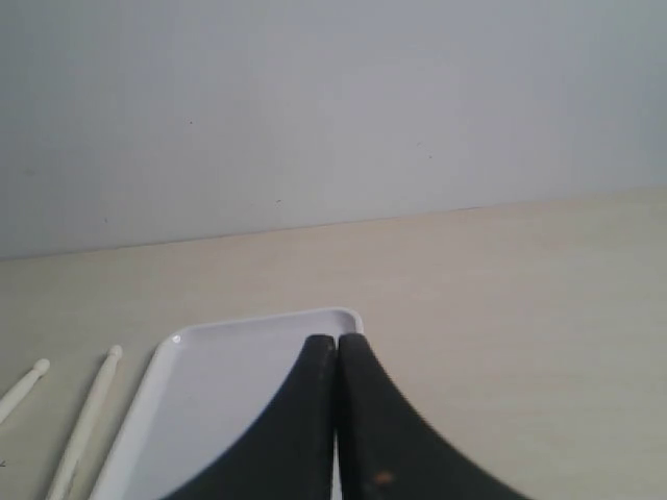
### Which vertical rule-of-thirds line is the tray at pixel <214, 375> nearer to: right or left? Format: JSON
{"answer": "left"}

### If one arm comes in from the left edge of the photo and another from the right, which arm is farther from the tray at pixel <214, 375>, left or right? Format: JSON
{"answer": "right"}

